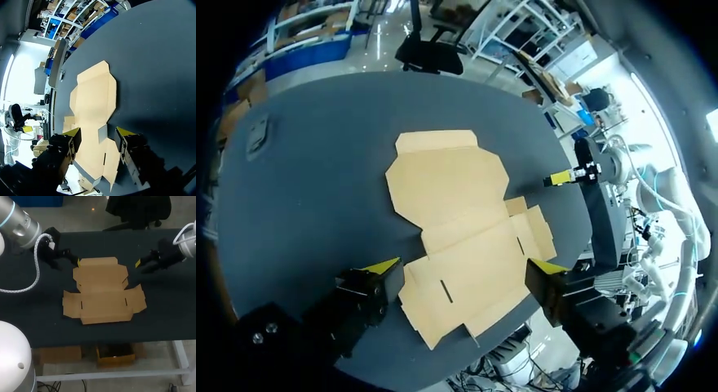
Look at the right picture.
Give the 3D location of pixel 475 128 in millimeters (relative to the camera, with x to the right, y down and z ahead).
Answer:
(27, -185, 405)

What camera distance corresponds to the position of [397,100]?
31.7 centimetres

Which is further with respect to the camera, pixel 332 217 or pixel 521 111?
pixel 521 111

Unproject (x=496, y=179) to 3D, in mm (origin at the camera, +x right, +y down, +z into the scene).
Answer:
(72, -52, 382)

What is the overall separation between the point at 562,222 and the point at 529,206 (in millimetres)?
172

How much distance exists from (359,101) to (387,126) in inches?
3.96

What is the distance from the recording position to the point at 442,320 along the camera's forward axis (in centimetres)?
23.1

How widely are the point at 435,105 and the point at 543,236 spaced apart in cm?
41.1

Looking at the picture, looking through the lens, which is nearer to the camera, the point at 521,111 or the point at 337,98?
the point at 337,98

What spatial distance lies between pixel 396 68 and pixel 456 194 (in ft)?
6.063

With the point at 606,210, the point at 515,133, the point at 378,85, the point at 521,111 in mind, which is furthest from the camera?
the point at 606,210

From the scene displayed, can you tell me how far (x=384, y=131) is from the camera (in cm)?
28.3

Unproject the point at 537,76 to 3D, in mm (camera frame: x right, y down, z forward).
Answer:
(623, -1065, 1065)

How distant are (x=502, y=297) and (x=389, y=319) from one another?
0.216 metres

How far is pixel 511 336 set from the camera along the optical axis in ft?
3.049

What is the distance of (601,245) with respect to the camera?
0.912 meters

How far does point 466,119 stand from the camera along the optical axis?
0.401 m

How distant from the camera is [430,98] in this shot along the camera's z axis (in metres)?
0.365

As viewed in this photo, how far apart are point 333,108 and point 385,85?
0.142 metres

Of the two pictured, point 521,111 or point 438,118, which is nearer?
point 438,118

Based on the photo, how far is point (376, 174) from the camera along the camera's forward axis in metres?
0.254

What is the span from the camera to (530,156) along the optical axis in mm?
490

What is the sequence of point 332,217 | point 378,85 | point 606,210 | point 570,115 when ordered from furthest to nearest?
point 570,115 > point 606,210 > point 378,85 > point 332,217
